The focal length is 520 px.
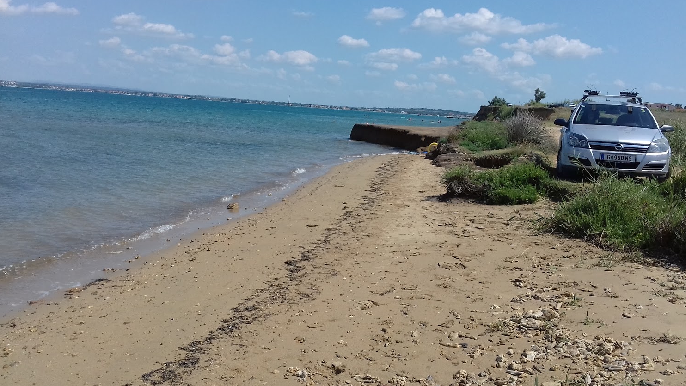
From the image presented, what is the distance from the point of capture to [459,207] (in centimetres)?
925

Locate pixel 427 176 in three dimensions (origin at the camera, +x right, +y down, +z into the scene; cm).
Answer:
(232, -44, 1420)

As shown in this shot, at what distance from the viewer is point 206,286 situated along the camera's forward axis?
6.28 metres

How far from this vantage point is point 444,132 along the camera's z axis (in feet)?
94.3

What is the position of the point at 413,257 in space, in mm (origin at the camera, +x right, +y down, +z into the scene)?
(866, 794, 6424)

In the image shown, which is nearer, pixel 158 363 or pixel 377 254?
pixel 158 363

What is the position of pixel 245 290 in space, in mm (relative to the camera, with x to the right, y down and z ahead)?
(-1118, 1116, 5987)

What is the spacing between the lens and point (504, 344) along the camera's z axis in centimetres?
401

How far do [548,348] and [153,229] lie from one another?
295 inches

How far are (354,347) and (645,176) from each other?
7.12m

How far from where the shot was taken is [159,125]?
3990 cm

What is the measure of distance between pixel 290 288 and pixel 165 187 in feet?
28.3

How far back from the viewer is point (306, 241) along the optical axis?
314 inches

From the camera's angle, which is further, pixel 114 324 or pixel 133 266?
pixel 133 266

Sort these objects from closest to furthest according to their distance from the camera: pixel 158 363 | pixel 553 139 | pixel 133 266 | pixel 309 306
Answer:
pixel 158 363 < pixel 309 306 < pixel 133 266 < pixel 553 139

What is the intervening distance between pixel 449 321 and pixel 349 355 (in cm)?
98

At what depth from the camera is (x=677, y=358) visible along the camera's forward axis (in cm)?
356

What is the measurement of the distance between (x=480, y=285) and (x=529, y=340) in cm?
128

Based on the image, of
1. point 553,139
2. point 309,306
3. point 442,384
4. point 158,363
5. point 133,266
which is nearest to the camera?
point 442,384

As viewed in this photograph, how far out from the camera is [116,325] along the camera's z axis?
528 centimetres

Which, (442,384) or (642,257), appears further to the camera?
(642,257)

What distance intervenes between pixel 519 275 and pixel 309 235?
12.1ft

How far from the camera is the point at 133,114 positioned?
51895 millimetres
